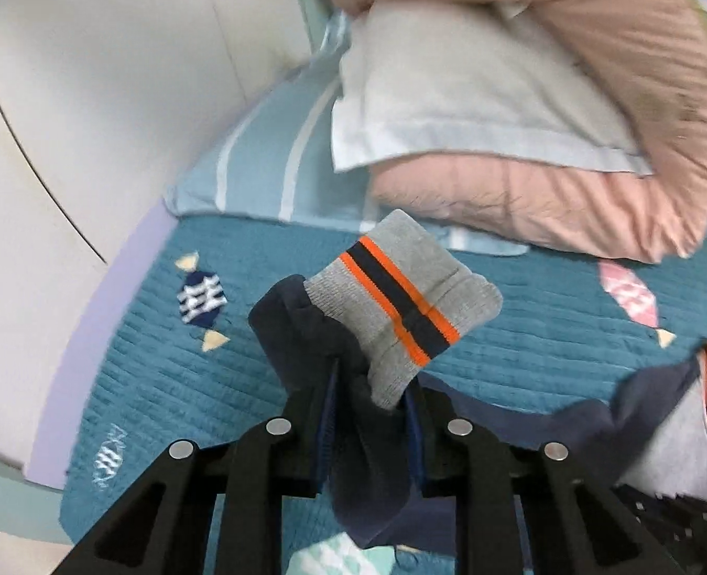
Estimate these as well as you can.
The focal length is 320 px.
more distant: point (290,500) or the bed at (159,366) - The bed at (159,366)
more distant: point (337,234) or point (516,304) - Point (337,234)
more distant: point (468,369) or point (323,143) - Point (323,143)
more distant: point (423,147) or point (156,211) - Point (156,211)
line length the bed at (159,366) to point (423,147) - 36.7 centimeters
